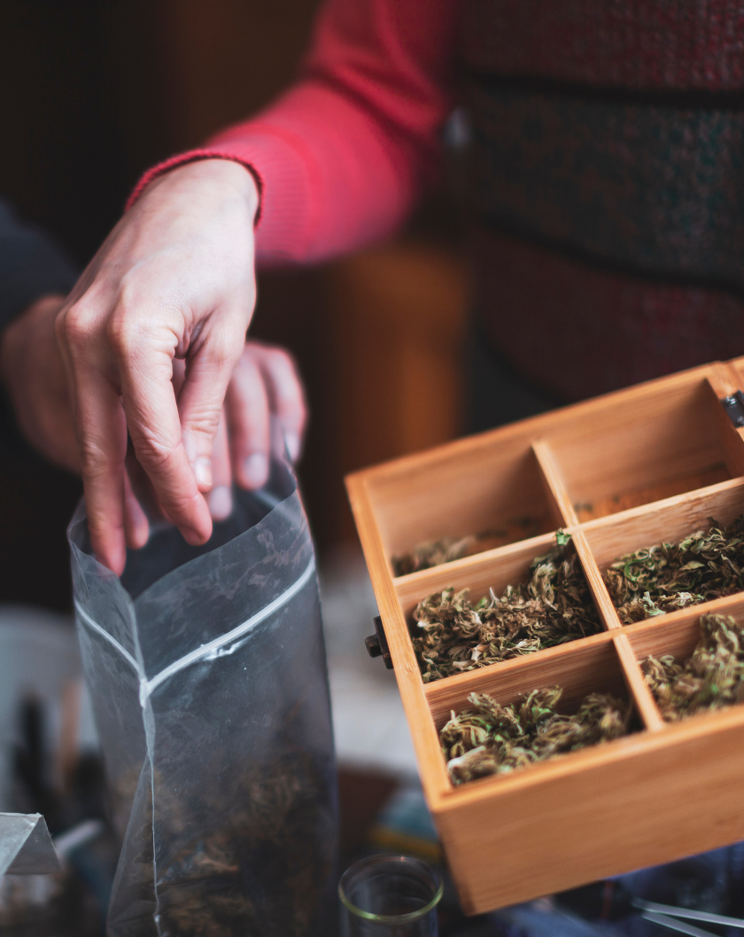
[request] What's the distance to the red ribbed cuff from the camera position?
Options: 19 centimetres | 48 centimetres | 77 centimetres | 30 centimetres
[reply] 48 centimetres
